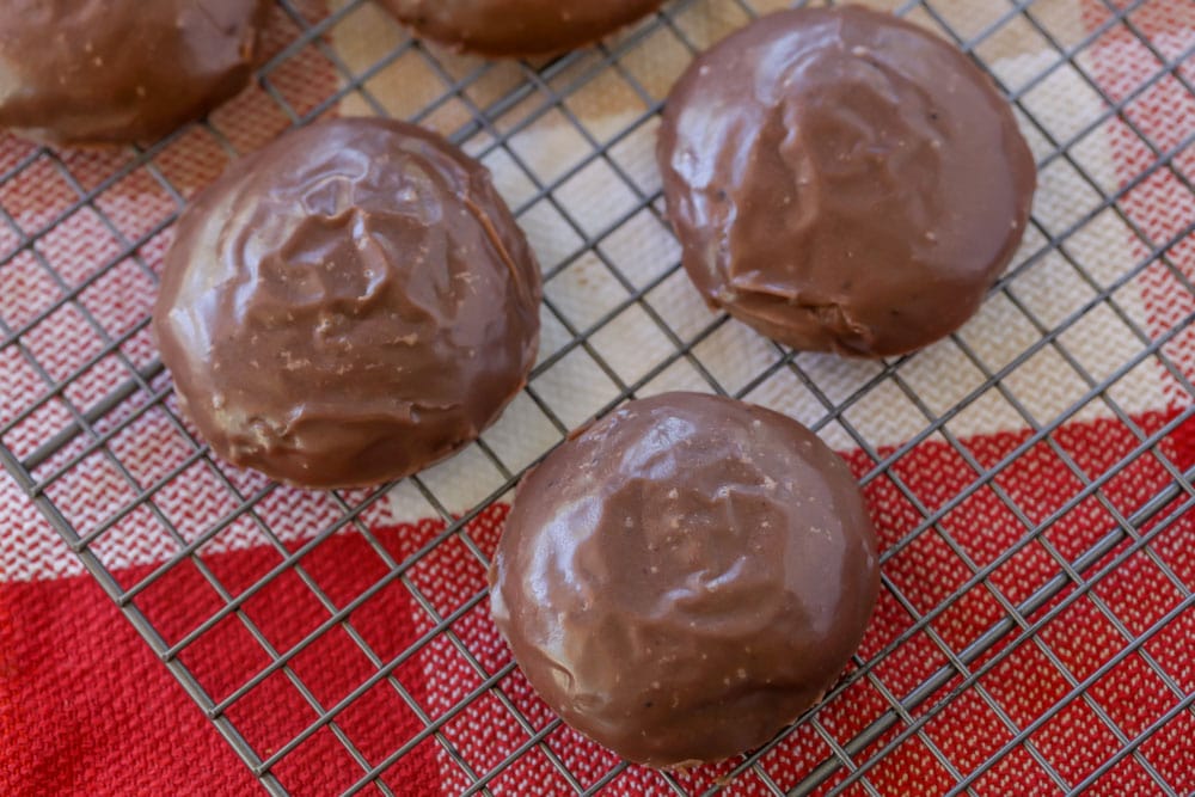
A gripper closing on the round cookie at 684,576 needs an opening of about 6.4 cm.
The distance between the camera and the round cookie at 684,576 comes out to 31.1 cm.
